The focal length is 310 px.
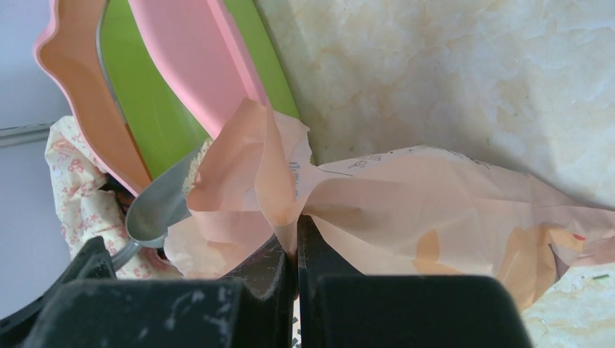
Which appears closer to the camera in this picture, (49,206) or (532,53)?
(532,53)

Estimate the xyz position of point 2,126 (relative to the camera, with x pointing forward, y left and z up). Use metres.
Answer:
(0.647, 0.636, 0.103)

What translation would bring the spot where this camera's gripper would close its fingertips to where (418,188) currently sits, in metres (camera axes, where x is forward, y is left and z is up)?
(0.029, -0.067, 0.013)

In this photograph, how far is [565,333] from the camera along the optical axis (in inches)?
10.54

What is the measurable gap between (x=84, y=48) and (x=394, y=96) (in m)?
0.404

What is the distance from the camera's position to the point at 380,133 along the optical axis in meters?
0.315

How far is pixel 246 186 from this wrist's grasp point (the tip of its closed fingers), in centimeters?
6.1

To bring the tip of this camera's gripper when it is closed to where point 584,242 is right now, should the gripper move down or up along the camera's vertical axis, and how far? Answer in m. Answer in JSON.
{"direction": "down", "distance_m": 0.029}

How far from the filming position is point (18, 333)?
29.4cm

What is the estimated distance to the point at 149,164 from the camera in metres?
0.473

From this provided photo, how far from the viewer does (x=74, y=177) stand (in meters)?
0.607

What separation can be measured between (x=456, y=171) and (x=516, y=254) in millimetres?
75

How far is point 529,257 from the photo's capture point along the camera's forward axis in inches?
8.82

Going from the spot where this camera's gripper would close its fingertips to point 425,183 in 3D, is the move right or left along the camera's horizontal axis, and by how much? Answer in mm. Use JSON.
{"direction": "right", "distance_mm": 72}

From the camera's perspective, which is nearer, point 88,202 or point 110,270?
point 110,270

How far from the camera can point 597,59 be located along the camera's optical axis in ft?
0.672

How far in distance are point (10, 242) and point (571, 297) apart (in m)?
0.932

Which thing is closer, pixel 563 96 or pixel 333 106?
pixel 563 96

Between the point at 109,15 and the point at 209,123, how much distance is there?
278 mm

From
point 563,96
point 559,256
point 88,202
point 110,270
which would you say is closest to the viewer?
point 563,96

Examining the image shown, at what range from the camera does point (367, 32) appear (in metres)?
0.291

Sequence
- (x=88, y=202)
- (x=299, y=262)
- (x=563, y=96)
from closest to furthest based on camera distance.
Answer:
(x=299, y=262) → (x=563, y=96) → (x=88, y=202)

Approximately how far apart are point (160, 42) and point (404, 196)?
22.3 centimetres

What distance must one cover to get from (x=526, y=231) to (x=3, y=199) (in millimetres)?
913

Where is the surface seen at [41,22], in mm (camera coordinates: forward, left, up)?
(394, 338, 196)

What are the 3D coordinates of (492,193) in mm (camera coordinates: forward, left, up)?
(214, -127, -12)

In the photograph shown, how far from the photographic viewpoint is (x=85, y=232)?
0.542m
